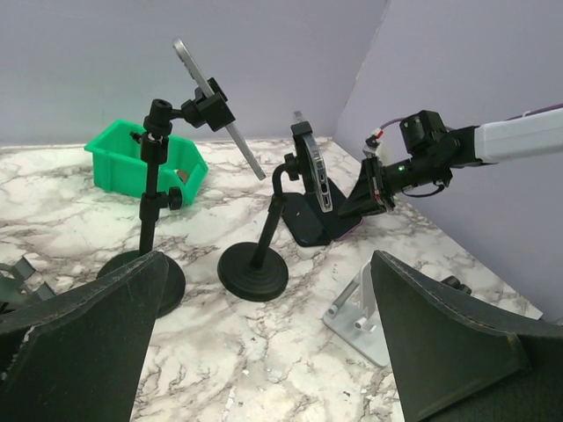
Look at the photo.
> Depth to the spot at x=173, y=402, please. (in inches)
About 14.5 inches
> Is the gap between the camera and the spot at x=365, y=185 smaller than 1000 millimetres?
Yes
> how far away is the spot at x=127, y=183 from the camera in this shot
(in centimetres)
About 57.9 centimetres
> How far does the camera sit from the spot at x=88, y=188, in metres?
About 0.581 metres
